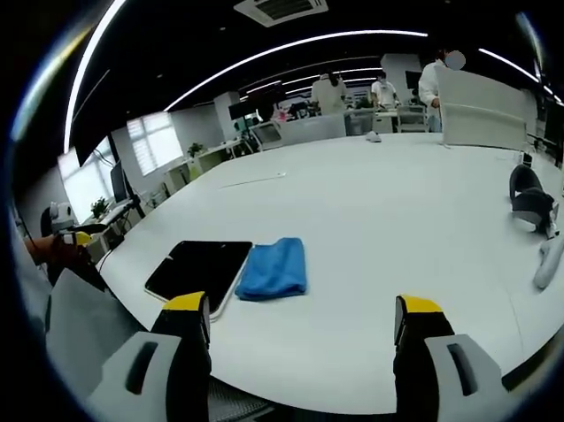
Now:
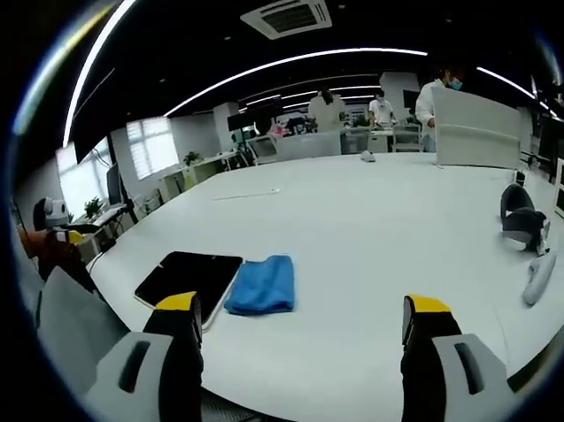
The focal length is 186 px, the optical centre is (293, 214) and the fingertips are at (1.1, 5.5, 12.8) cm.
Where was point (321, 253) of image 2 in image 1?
[331, 235]
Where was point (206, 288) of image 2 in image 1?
[216, 277]
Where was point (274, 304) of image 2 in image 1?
[286, 288]
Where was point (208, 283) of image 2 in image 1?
[218, 271]
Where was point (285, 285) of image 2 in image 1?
[296, 269]
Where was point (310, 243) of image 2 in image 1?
[319, 225]
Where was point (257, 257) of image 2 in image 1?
[267, 241]
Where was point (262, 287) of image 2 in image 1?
[272, 273]
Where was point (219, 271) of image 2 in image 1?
[228, 258]
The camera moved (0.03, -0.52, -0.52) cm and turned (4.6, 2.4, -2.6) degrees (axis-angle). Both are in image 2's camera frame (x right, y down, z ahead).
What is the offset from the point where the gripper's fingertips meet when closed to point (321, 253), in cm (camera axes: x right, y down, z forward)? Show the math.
In image 1: (331, 235)
Lens distortion: small
Corrected for the turn = (331, 235) rotated by (-4.6, -2.4, 2.6) degrees = (322, 252)
Disparity in x = 322 - 321 = 1 px, too small to triangulate
Depth by eye ≈ 31.3 cm
Right of the camera ≈ 4.9 cm
Down from the camera ≈ 6.8 cm
From the fingertips = (right, down, depth) - fingertips = (4.9, 6.8, 31.3) - (1.1, 5.5, 12.8) = (3.8, 1.3, 18.5) cm
Is that point where the fingertips would close? no
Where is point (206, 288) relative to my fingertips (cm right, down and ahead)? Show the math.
In image 1: (216, 277)
Lens distortion: too large to triangulate
Depth by eye ≈ 26.2 cm
Right of the camera ≈ -14.1 cm
Down from the camera ≈ 12.2 cm
From the fingertips = (right, down, depth) - fingertips = (-14.1, 12.2, 26.2) - (1.1, 5.5, 12.8) = (-15.2, 6.7, 13.4) cm
Is that point where the fingertips would close? no
